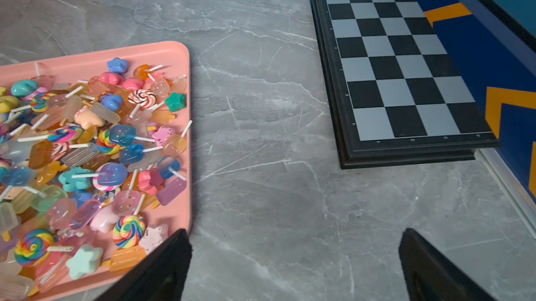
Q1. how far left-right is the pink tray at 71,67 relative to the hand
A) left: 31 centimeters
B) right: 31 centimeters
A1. A) left: 31 centimeters

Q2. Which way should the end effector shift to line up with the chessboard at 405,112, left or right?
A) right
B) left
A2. A) right

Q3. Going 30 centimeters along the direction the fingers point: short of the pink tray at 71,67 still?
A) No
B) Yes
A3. A) No

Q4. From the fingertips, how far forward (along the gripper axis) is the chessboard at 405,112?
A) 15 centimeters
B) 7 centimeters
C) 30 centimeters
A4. A) 15 centimeters

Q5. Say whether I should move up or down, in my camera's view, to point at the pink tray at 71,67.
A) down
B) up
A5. B) up

